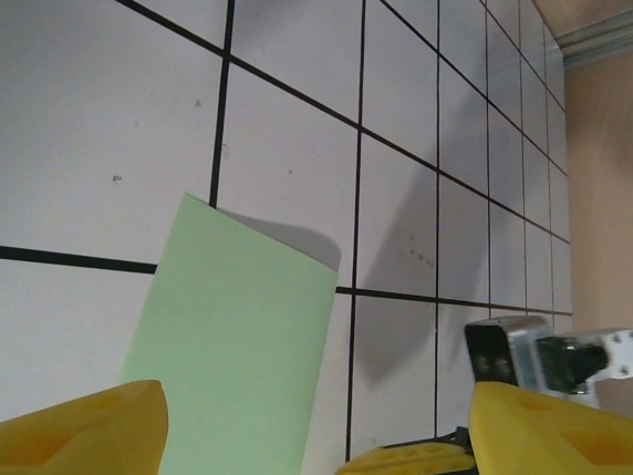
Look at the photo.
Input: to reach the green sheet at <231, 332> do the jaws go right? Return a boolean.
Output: false
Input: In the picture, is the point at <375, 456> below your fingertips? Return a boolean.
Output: true
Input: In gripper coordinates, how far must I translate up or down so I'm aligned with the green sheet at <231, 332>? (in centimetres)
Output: down 4.7
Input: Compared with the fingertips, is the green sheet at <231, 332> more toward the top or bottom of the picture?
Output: top
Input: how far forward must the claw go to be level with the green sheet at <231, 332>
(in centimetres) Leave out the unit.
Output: 8.5
